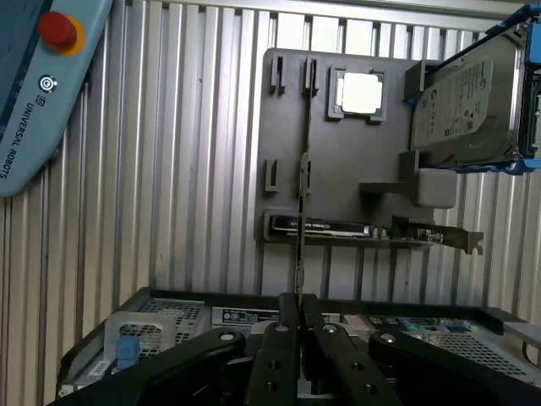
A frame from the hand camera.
estimated 3D distance, the hard drive at (465,101) to the spot at pixel (518,30) (centimetres): 6.1
depth difference (the spot at pixel (222,262) farther than the hard drive at (465,101)) (centimetres): 9.3
true distance the spot at pixel (222,262) to the spot at pixel (210,263) (centimetres): 1.4
depth to the spot at pixel (385,304) (centimetres): 37.7
the spot at pixel (101,150) range from camera (centimetres): 36.7
extra camera distance the spot at pixel (210,263) compared to the spot at pixel (336,341) (centimetres): 27.7
measured depth of the spot at pixel (362,58) (centimetres): 37.3
